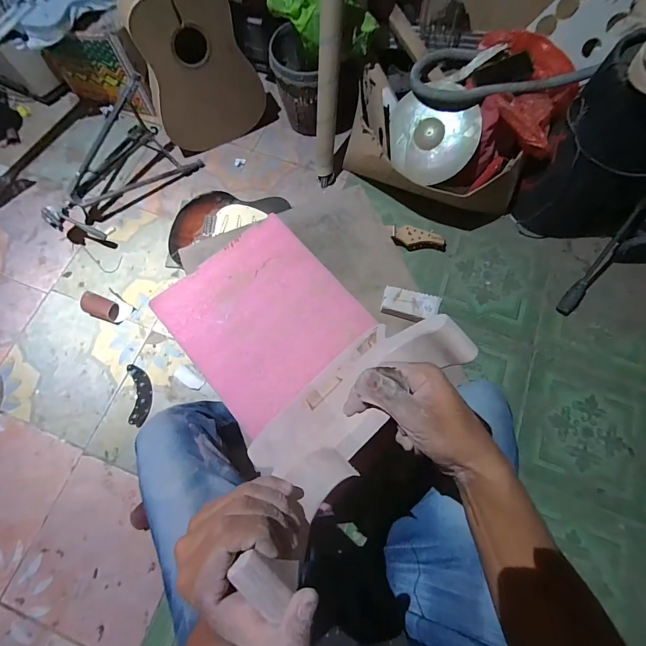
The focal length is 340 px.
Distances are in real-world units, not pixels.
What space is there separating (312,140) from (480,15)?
2.243ft

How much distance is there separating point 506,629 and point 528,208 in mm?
1203

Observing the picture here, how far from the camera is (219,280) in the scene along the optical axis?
2.368 ft

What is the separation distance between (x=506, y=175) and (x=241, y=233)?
0.85 m

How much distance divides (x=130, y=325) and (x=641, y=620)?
5.468 ft

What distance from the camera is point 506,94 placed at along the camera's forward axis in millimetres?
991

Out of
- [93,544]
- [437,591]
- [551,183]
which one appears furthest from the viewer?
[551,183]

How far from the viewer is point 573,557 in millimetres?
928

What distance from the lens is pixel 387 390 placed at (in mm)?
278

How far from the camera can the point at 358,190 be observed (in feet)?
2.56

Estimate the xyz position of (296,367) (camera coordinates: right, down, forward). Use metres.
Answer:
(-0.052, 0.088, 0.669)

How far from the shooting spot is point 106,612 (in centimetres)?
88.1

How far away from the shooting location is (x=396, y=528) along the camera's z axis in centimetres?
47.6

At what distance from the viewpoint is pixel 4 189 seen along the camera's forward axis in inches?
49.65

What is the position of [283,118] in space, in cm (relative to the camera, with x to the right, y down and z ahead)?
(-15.7, -81.6, 134.0)

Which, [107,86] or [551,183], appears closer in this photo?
[551,183]

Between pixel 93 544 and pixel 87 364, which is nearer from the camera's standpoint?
pixel 93 544

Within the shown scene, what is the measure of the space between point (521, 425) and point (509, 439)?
0.61m

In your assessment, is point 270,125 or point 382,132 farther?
point 270,125

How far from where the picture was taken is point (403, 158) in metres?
1.08

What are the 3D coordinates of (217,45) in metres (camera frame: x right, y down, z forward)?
(-0.323, -0.851, 1.033)

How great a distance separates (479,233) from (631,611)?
1167mm

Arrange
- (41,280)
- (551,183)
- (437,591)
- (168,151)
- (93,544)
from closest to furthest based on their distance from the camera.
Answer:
(437,591) → (93,544) → (551,183) → (41,280) → (168,151)
